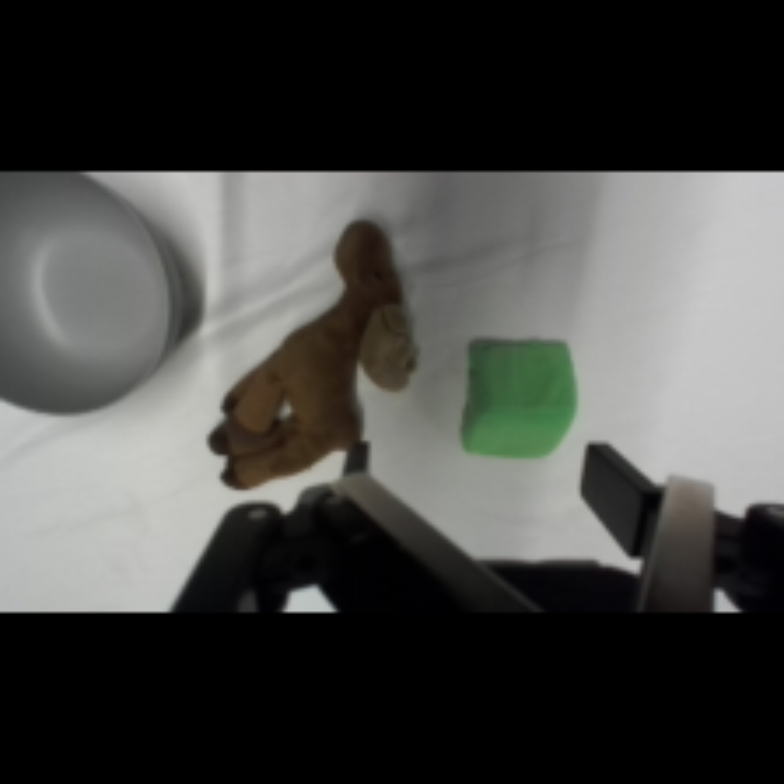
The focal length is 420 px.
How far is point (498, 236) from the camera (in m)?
0.330
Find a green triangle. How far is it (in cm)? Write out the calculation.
Location: (519, 397)
Opposite edges: (519, 341), (519, 456)
Apparent size = 456 - 341 = 115 px
Actual size ≈ 9.3 cm
Depth = focal length * actual size / apparent size = 420 * 9.3 / 115 = 34.0 cm
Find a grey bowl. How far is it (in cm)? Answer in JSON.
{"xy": [78, 288], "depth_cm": 34.0}
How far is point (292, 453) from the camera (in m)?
0.330
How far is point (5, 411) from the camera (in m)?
0.367
